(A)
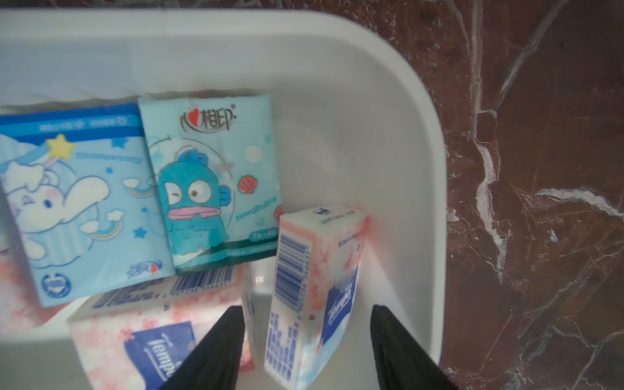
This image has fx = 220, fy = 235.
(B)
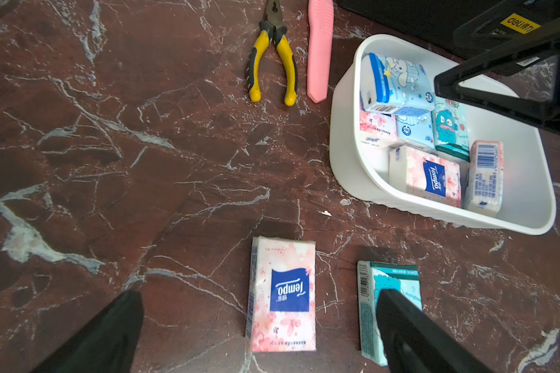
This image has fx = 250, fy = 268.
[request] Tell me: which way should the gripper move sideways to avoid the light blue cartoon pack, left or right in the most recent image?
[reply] Left.
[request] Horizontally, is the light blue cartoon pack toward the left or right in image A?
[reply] Left.
